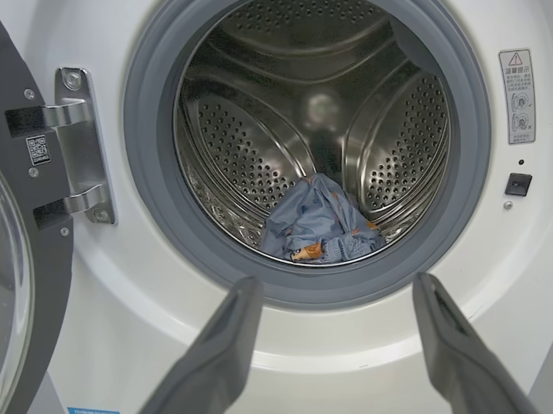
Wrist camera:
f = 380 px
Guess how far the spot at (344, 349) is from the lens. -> 42.4 cm
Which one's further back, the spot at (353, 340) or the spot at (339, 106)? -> the spot at (339, 106)
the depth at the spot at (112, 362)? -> 44.6 cm
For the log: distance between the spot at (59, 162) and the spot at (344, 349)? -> 32.7 cm
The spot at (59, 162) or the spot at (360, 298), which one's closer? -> the spot at (59, 162)
